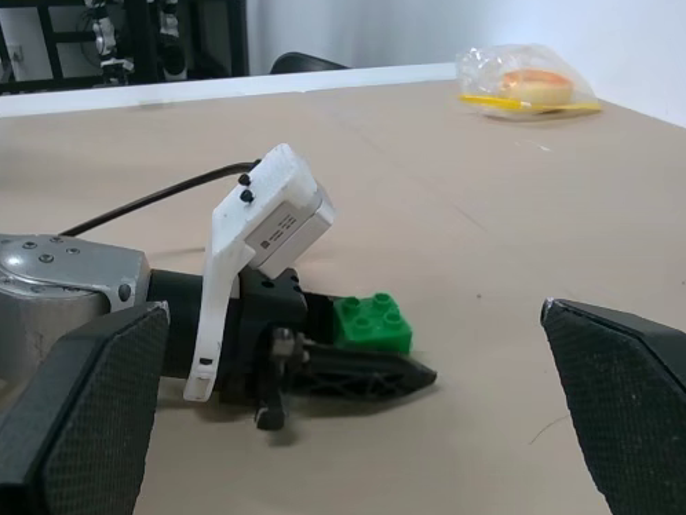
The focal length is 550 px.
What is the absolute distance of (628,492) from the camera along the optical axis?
0.079 meters

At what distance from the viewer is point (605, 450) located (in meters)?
0.085

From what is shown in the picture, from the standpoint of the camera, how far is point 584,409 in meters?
0.090

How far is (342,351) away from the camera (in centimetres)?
24.9

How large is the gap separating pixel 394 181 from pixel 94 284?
1.101 feet

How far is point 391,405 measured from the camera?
10.18 inches

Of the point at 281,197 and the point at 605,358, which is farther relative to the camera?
the point at 281,197

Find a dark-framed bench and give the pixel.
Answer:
(73,36)

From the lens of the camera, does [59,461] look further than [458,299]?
No

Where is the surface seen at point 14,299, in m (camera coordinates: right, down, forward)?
(-0.120, 0.015, 0.190)

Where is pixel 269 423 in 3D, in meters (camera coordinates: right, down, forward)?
(-0.031, 0.070, 0.226)

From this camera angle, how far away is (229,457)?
22.6cm

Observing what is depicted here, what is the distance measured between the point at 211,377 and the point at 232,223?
66mm

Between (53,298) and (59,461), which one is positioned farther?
(53,298)

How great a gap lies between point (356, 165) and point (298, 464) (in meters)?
0.347

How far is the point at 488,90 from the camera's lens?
696 millimetres

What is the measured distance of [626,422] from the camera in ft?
0.261

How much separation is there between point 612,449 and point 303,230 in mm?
151
